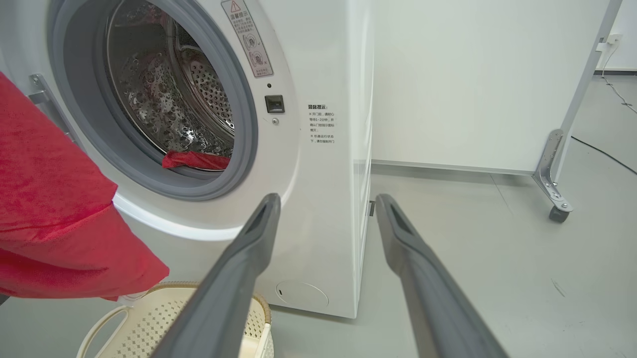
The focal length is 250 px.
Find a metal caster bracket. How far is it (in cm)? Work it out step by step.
Location: (554, 143)
Edge pixels: (546, 142), (556, 221)
Size in the image = sqrt((556 - 546)**2 + (221 - 142)**2) = 80 px
Real size ~ 23.7 cm
Depth = focal length * real size / size in the image = 250 * 23.7 / 80 = 74.1 cm
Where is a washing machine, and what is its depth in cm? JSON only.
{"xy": [231, 78], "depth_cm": 27.3}
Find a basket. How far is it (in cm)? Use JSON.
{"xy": [142, 328], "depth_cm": 43.7}
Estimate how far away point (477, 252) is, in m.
0.625
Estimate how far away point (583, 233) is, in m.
0.641
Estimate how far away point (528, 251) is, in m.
0.615
